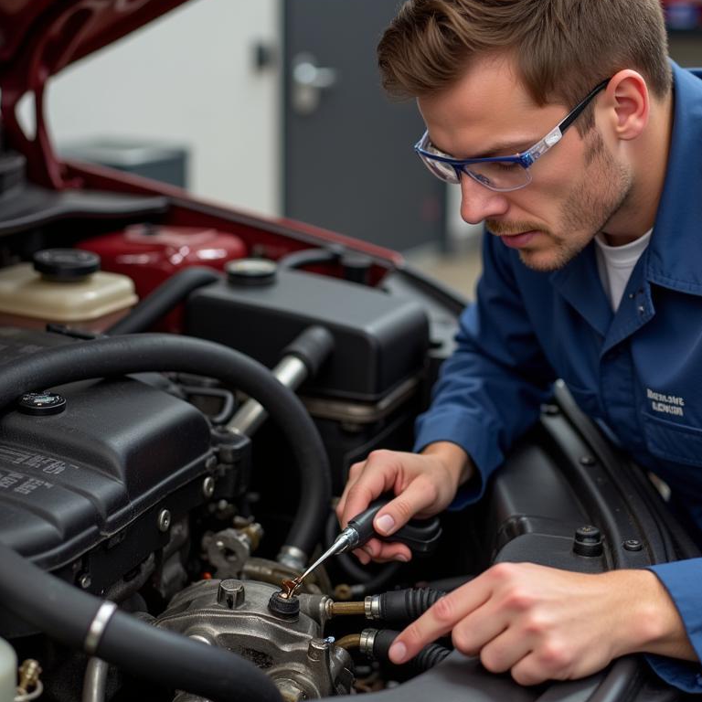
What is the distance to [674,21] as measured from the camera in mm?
5805

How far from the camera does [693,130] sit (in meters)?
1.36

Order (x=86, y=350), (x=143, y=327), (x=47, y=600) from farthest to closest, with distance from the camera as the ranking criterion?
1. (x=143, y=327)
2. (x=86, y=350)
3. (x=47, y=600)

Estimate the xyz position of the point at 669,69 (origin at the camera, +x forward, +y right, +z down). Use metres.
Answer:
(1.39, 0.36, -0.32)

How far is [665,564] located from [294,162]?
4.06 metres

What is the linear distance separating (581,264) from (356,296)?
318mm

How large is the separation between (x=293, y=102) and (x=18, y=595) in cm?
422

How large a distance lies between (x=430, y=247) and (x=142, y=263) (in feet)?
14.6

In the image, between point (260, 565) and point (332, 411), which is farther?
point (332, 411)

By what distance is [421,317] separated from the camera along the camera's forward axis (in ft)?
5.44

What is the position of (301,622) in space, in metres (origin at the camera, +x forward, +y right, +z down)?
(1.11, -0.05, 0.25)

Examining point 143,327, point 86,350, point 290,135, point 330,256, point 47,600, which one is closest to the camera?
point 47,600

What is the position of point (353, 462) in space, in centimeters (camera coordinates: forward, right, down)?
(153, 0, 14)

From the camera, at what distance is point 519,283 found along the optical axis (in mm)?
1591

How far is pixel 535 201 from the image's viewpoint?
4.24 feet

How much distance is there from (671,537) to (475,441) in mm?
276

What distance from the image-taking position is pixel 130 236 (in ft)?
5.73

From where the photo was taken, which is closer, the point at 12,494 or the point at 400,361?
the point at 12,494

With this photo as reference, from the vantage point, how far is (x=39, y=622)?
34.0 inches

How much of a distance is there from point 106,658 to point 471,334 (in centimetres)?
88

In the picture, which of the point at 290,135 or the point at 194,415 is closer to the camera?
the point at 194,415

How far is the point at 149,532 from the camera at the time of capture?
1.13 m

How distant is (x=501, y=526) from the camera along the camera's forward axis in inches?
51.6
